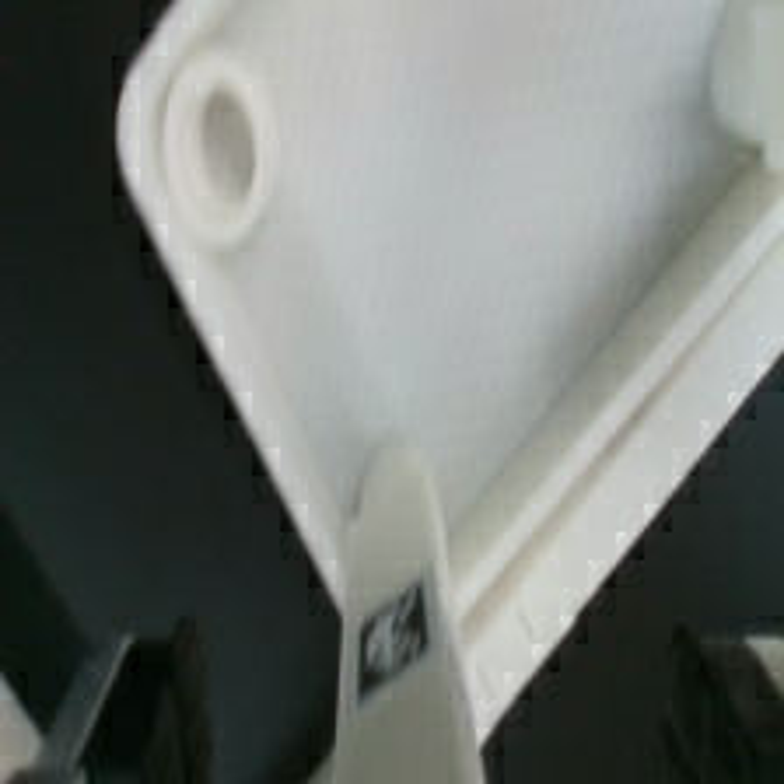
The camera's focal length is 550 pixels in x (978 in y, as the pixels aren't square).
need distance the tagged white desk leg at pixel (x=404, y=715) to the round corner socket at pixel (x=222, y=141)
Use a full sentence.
As the crow flies, the tagged white desk leg at pixel (x=404, y=715) to the round corner socket at pixel (x=222, y=141) is 133 mm.

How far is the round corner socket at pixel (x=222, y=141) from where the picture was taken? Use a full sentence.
Looking through the camera, the round corner socket at pixel (x=222, y=141) is about 202 mm away.

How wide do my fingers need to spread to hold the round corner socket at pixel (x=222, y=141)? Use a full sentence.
To fit around the round corner socket at pixel (x=222, y=141), the fingers should spread 37 mm.

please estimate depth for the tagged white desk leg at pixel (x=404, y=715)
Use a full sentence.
The tagged white desk leg at pixel (x=404, y=715) is at a depth of 136 mm.

